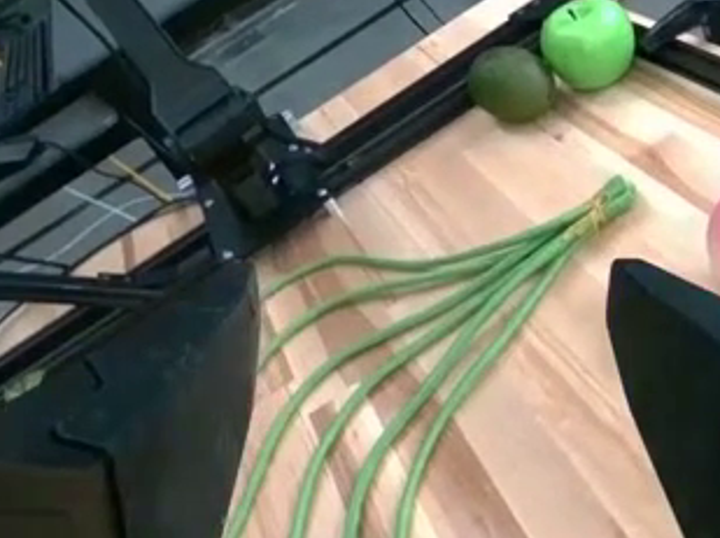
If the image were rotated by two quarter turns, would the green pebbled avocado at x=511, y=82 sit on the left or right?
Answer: left
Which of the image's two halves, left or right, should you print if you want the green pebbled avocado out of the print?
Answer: left
